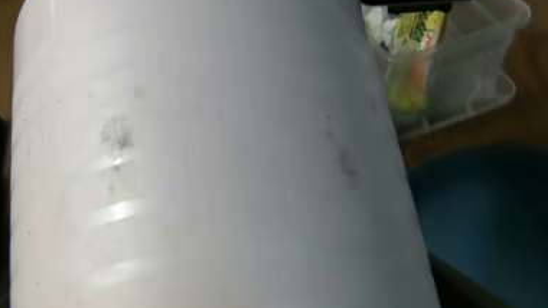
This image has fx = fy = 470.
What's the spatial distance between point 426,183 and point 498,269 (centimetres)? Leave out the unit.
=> 8.2
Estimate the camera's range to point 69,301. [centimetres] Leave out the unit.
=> 6.3
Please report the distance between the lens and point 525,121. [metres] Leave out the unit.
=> 0.470
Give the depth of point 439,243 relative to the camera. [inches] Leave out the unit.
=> 15.9
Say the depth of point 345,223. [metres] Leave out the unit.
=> 0.068
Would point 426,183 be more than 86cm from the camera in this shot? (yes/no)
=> No.
